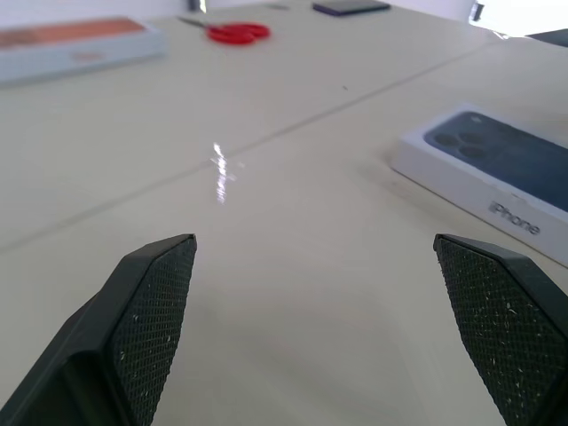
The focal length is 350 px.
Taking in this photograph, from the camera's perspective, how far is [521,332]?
66 mm

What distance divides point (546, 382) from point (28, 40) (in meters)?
0.511

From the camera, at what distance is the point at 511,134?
0.881 feet

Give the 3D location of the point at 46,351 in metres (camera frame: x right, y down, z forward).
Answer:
(-0.039, 0.022, 0.057)

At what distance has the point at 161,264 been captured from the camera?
0.078m

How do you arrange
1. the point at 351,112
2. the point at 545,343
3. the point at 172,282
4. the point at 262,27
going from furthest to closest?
the point at 262,27 → the point at 351,112 → the point at 172,282 → the point at 545,343

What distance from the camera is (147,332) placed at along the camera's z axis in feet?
0.225

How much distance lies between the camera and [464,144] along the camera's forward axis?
0.835 feet

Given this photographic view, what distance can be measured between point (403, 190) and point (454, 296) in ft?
0.573

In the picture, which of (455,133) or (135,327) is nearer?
(135,327)

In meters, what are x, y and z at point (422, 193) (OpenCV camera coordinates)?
(0.100, -0.015, 0.253)

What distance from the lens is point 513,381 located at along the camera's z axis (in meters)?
0.067

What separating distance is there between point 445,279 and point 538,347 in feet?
0.116

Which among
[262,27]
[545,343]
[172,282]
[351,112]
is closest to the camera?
[545,343]

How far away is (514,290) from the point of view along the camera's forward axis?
0.225 ft

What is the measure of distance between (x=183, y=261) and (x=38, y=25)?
499 mm

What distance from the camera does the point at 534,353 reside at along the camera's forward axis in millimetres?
62

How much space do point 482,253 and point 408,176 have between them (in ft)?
0.626

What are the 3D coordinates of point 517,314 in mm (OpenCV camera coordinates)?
(45, 19, 67)

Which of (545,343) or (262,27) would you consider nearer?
(545,343)

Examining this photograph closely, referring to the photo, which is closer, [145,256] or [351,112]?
[145,256]

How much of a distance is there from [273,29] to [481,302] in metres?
0.565

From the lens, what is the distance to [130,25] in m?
0.438
